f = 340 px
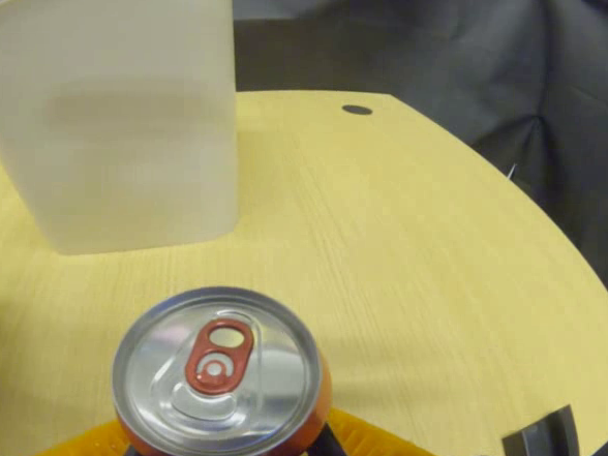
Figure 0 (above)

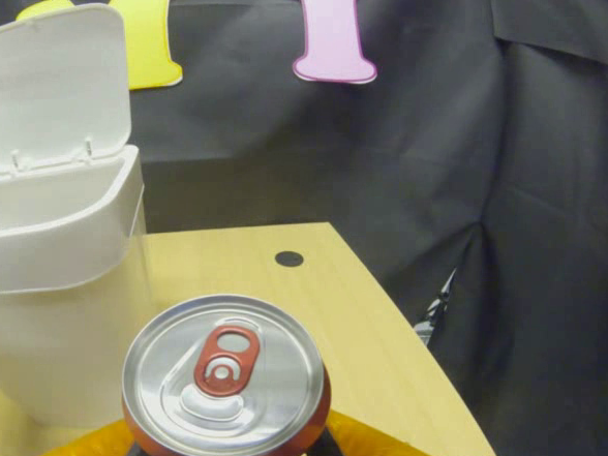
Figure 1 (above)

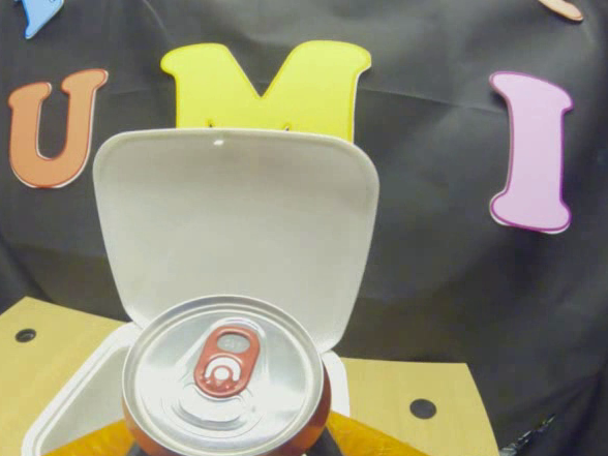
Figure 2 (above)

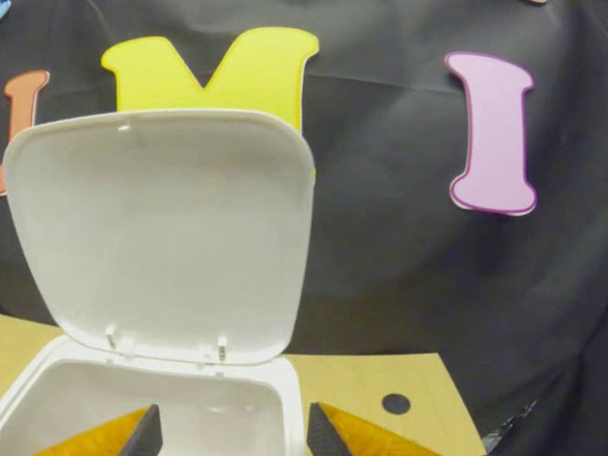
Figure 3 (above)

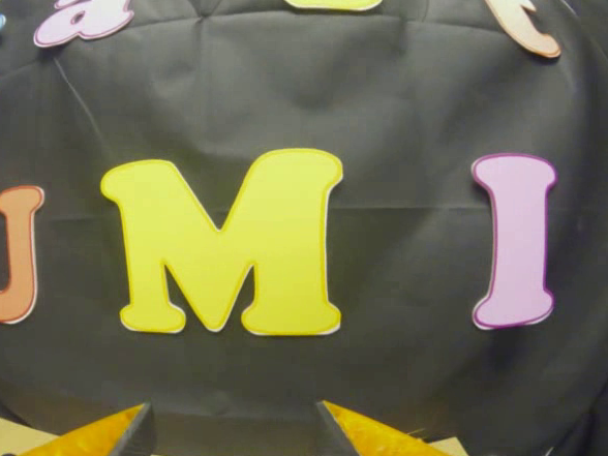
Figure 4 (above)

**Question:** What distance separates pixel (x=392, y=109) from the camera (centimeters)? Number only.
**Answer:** 44.7

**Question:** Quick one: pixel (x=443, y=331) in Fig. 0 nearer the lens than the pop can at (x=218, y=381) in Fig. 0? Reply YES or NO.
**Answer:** NO.

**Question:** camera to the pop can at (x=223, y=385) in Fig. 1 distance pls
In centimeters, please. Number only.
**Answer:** 8.5

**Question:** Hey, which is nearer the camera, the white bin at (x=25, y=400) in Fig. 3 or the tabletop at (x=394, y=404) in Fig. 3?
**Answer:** white bin

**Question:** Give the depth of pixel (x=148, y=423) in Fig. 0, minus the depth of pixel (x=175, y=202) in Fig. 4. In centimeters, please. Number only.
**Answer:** -36.1

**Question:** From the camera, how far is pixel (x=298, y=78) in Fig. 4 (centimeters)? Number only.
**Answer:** 44.3

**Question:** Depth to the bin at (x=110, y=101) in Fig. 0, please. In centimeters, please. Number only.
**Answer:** 16.1

